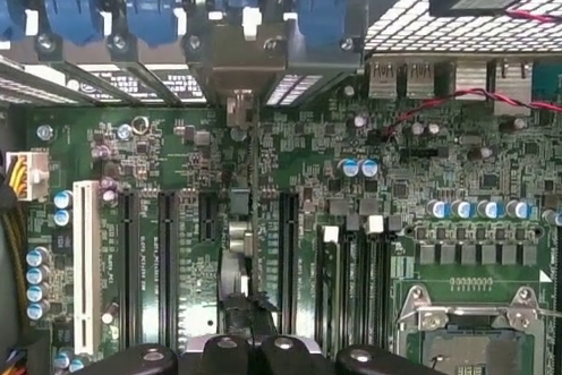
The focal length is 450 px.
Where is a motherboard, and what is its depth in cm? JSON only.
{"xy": [390, 226], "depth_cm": 21.1}
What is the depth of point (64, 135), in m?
0.230
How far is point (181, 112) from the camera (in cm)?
23.0
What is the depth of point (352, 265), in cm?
22.8
